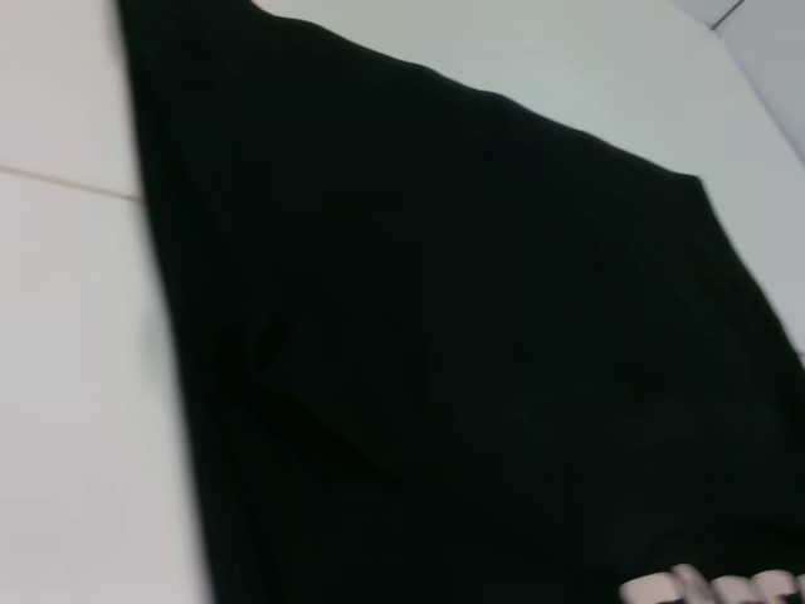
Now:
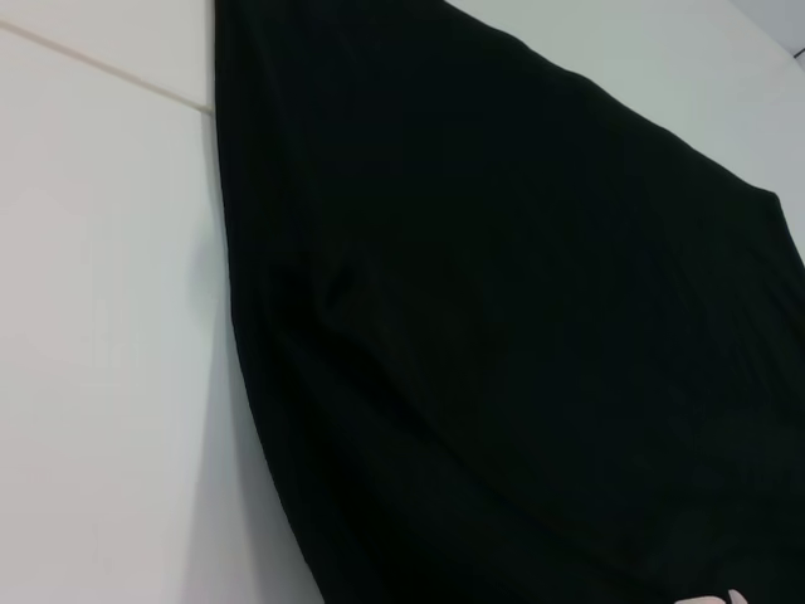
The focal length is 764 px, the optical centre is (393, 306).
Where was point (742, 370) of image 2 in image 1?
[672, 355]
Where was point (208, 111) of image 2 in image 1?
[135, 198]
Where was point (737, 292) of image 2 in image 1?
[663, 280]
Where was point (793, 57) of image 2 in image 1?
[710, 29]
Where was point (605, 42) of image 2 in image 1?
[518, 53]
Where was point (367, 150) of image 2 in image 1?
[291, 208]
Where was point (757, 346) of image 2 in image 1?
[686, 329]
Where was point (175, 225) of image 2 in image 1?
[115, 315]
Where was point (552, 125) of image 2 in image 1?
[470, 148]
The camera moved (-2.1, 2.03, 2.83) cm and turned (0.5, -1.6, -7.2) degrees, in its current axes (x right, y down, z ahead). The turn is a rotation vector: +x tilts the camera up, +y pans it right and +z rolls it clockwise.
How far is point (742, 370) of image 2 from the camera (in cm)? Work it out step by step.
In image 1: (672, 355)
Lens distortion: small
Without the rotation = (672, 355) rotated by (-0.5, 1.6, 7.2) degrees = (688, 399)
Disparity in x = 688 - 742 = -54 px
Pixels from centre = 688 - 393 = 295 px
Depth = (focal length · move right - pixels from centre · move ahead) / disparity = (764 · (-2.1) - 295 · 2.83) / (-54) = (-1604.4 - 834.85) / (-54) = -2439.25 / (-54) = 45.2 cm
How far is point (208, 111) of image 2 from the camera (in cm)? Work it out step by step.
In image 1: (135, 198)
Lens distortion: small
Without the rotation = (135, 198) rotated by (-0.5, 1.6, 7.2) degrees = (174, 176)
Disparity in y = 176 - 111 = 65 px
Pixels from centre = 176 - 306 = -130 px
Depth = (focal length · move down - pixels from centre · move ahead) / disparity = (764 · 2.03 - (-130) · 2.83) / 65 = (1550.92 - (-367.9)) / 65 = 1918.82 / 65 = 29.5 cm
